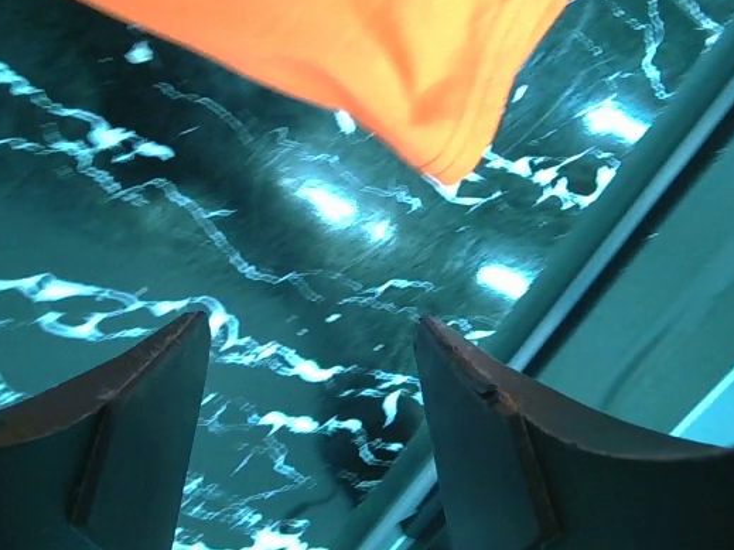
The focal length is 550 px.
Input: Is the orange cloth located at [399, 21] left or right of the robot hand?
Output: right
Input: Along the tool's pointing axis, how far past the tip is the orange cloth located at [399, 21]? Measure in mm.
Output: 99
